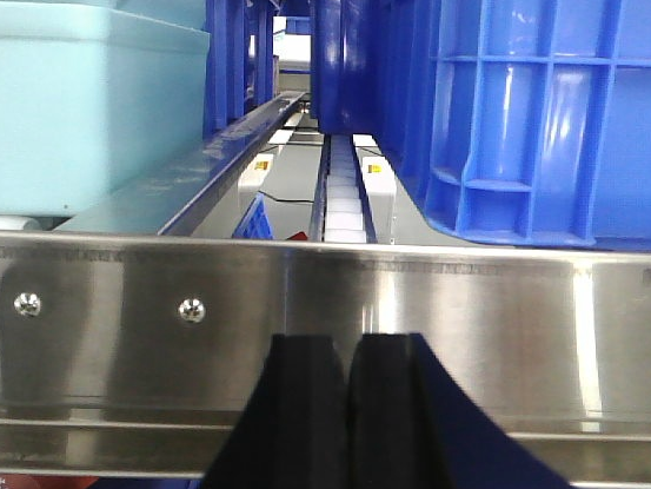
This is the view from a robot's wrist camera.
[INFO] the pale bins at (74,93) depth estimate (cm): 27.5
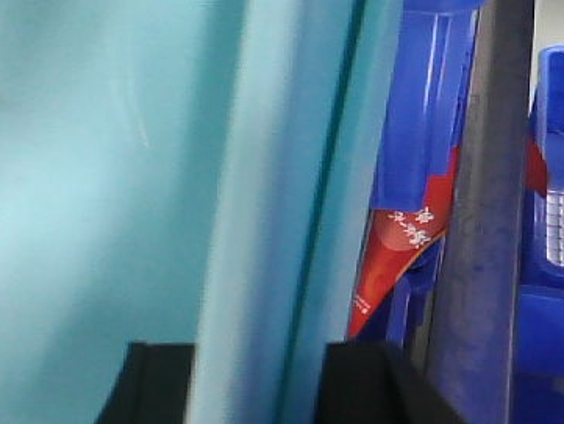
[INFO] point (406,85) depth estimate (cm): 35.4
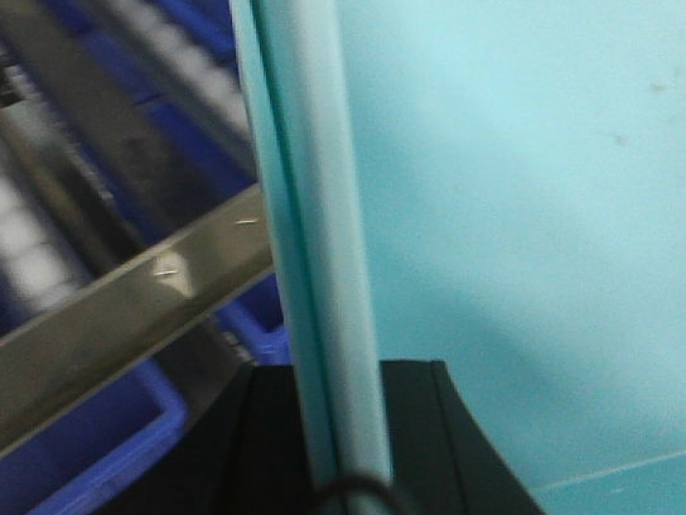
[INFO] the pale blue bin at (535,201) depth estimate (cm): 16.4
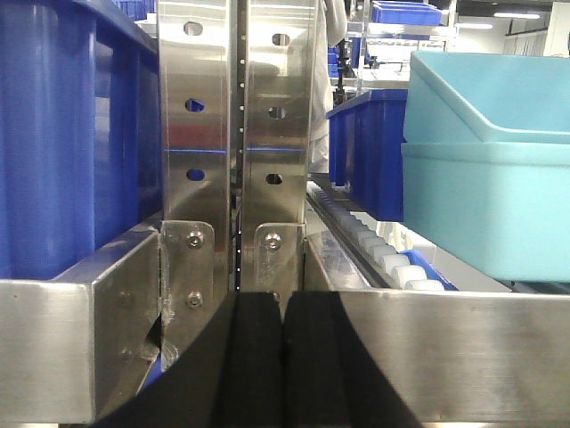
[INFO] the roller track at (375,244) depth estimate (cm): 47.8
